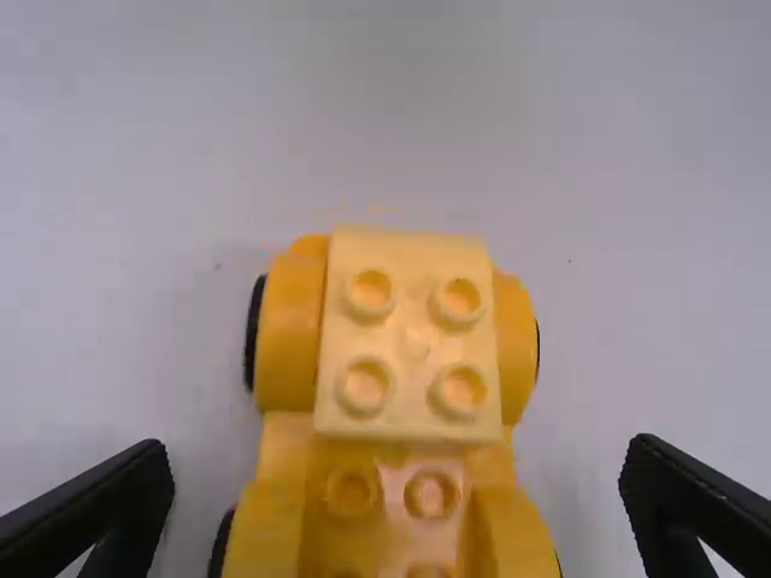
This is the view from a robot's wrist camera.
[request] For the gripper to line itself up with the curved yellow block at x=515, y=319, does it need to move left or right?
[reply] right
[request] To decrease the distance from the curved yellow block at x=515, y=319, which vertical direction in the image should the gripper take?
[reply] up
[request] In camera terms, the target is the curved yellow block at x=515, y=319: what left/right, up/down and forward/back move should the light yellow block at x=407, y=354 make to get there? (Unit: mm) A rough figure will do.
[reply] 21 to the right, then 5 up, then 10 forward
